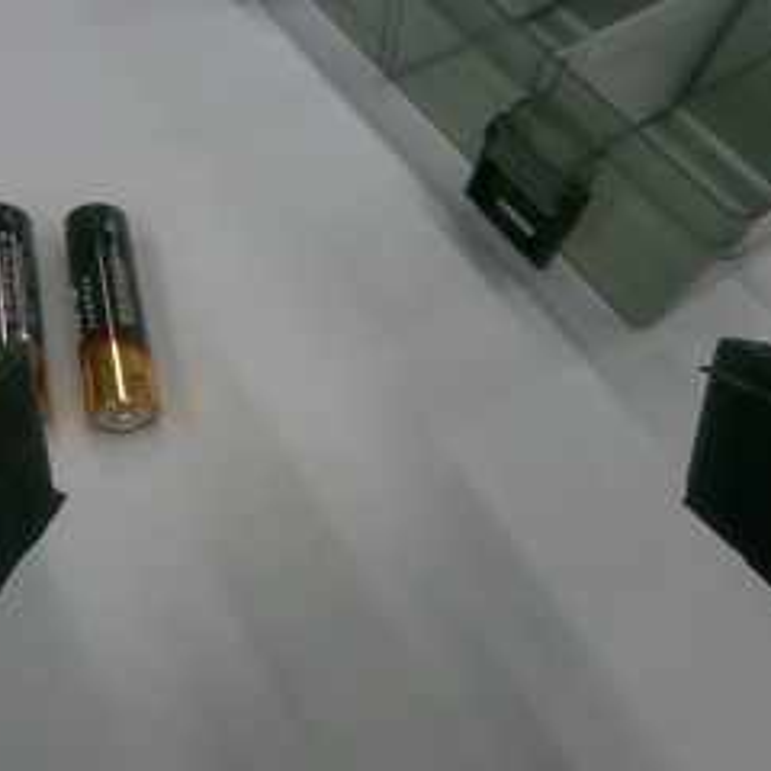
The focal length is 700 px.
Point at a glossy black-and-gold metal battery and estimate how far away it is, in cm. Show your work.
Position in the image: (117, 374)
Opposite edges: (77, 321), (144, 312)
Apparent size = √((144 - 77)² + (321 - 312)²) = 68 px
Physical size ≈ 1.3 cm
Distance from the camera = focal length × physical size / apparent size = 700 × 1.3 / 68 = 13.4 cm
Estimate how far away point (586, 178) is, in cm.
13.8
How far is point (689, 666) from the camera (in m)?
0.13
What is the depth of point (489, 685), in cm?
12.4
